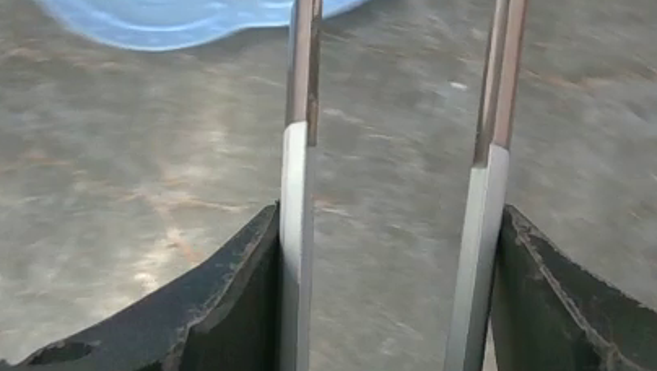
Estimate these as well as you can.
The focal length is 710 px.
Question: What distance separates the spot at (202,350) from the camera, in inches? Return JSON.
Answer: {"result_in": 3.1}

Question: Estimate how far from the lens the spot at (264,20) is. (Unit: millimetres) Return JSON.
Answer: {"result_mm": 291}

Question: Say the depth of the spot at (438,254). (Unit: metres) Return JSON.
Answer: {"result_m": 0.294}

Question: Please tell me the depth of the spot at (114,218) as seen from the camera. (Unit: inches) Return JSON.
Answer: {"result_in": 12.3}

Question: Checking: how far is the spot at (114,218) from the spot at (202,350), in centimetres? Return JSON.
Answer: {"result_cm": 24.7}

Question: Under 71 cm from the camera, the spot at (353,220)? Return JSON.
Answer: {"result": true}

